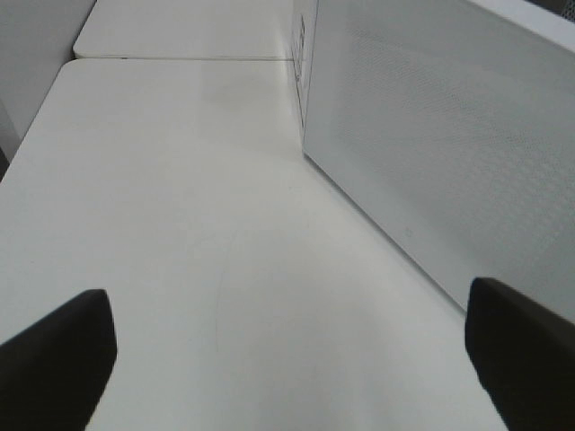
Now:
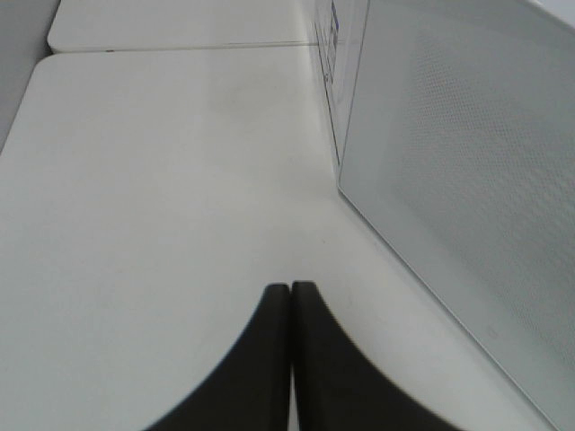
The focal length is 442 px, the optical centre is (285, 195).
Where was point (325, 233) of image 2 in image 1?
[292, 183]
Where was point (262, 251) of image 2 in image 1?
[241, 194]
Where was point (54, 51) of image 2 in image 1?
[77, 56]
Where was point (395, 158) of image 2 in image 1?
[340, 109]
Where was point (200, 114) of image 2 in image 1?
[196, 103]
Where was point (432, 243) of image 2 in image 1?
[368, 173]
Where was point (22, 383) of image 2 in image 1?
[45, 273]
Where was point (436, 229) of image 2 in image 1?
[369, 159]
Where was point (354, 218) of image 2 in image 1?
[315, 174]
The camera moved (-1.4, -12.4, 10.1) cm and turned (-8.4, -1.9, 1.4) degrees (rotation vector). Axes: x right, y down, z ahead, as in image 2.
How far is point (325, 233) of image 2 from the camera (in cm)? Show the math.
Match in image 1: (292, 183)
Lens distortion: small
Corrected for the turn = (292, 183) rotated by (8.4, 1.9, -1.4) degrees = (306, 117)
Parallax in y = 117 - 233 = -116 px
Pixels from centre = 117 - 195 = -78 px
Depth = (focal length · move down - pixels from centre · move ahead) / parallax = (442 · (-12.4) - (-78) · 10.1) / (-116) = (-5480.8 - (-787.8)) / (-116) = -4693 / (-116) = 40.5 cm
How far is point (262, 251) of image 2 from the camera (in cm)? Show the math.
Match in image 1: (241, 194)
Lens distortion: small
Corrected for the turn = (241, 194) rotated by (8.4, 1.9, -1.4) degrees = (255, 130)
Parallax in y = 130 - 251 = -121 px
Pixels from centre = 130 - 195 = -65 px
Depth = (focal length · move down - pixels from centre · move ahead) / parallax = (442 · (-12.4) - (-65) · 10.1) / (-121) = (-5480.8 - (-656.5)) / (-121) = -4824.3 / (-121) = 39.9 cm
